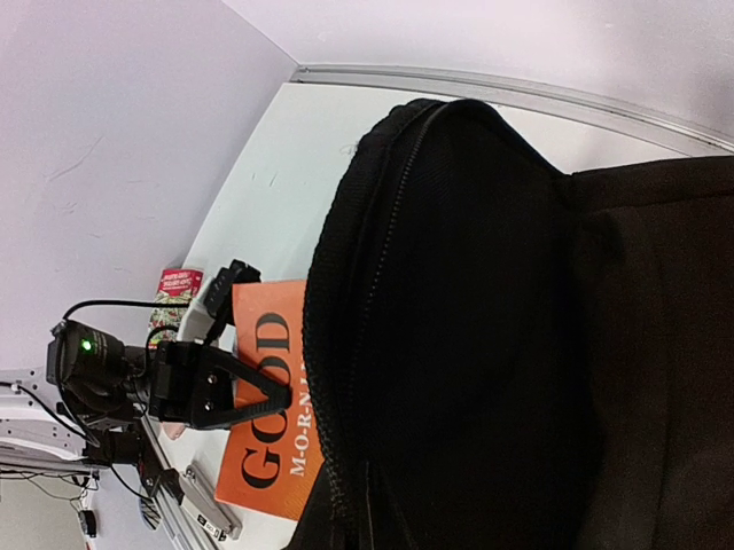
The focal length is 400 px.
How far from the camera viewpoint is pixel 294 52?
0.677 metres

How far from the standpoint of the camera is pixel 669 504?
0.162m

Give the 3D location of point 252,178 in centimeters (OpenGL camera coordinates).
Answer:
(-18.5, 17.0, -66.1)

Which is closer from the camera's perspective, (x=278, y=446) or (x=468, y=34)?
(x=278, y=446)

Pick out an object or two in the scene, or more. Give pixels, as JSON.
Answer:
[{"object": "student bag", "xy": [482, 321]}]

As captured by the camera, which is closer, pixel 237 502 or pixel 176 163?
pixel 237 502

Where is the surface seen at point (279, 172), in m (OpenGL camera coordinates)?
(-0.129, 0.167, -0.618)

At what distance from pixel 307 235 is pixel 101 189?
0.399 m

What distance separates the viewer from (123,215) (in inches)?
24.79

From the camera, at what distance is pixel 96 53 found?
476 millimetres

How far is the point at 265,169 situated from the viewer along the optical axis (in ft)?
2.117

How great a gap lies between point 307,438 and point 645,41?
42.3 cm

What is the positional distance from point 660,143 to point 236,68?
2.270 feet

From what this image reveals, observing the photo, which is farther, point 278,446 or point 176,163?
point 176,163

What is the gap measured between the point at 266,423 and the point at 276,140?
1.714ft

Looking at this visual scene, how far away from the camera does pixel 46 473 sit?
24.98 inches

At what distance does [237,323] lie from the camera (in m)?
0.297

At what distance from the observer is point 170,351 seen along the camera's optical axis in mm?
278
